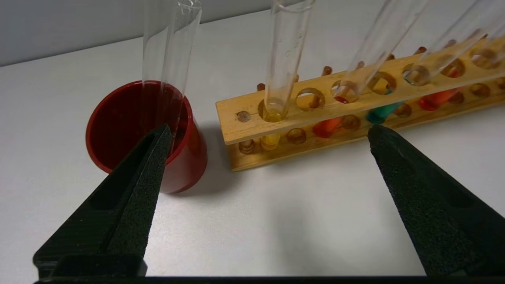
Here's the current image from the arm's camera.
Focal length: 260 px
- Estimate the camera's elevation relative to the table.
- ~26.0 centimeters
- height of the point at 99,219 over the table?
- ~18.8 centimeters
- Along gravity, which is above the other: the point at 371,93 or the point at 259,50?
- the point at 371,93
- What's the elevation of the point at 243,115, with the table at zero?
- ~8.9 centimeters
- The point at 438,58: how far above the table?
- ~9.2 centimeters
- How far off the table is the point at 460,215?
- ~18.3 centimeters
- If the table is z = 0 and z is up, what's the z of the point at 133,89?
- ~8.8 centimeters
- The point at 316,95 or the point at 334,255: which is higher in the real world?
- the point at 316,95
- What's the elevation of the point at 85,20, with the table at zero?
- ~3.8 centimeters
